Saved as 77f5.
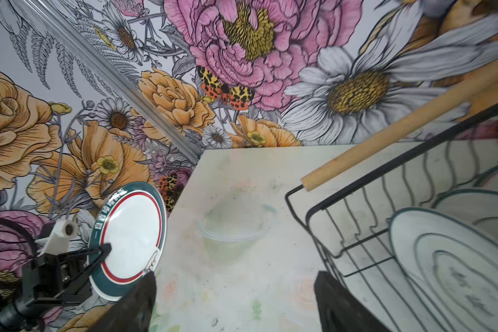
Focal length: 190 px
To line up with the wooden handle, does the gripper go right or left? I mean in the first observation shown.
right
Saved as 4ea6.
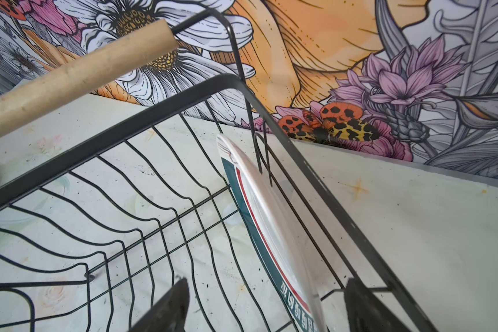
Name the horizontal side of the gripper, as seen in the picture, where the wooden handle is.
left
